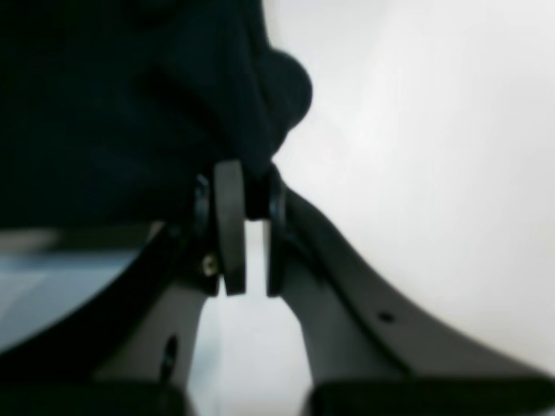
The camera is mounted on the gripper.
The depth of pixel column 401, row 196 exceeds that of the cloth at column 71, row 116 by 72 millimeters.
The depth of pixel column 545, row 290 exceeds that of pixel column 358, row 97 by 59 millimeters.
Measured from the camera, pixel column 436, row 274 is 209 millimeters away.
From the look of it, pixel column 525, row 277 is 237 millimeters from the camera.
